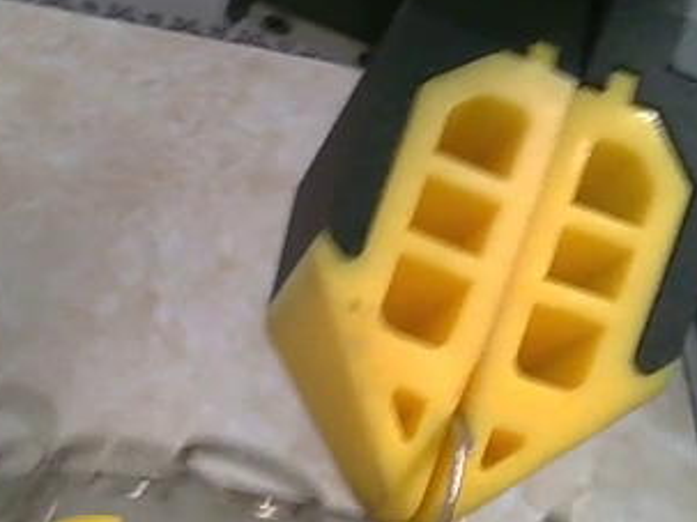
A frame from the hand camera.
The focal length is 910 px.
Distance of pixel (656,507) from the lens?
43.5 cm
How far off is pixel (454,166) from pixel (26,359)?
35.9 cm
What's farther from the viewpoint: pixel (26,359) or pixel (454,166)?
pixel (26,359)
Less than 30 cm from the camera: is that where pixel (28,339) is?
nope
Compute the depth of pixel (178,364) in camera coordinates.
44.8 cm
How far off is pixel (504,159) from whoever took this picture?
12.5 cm
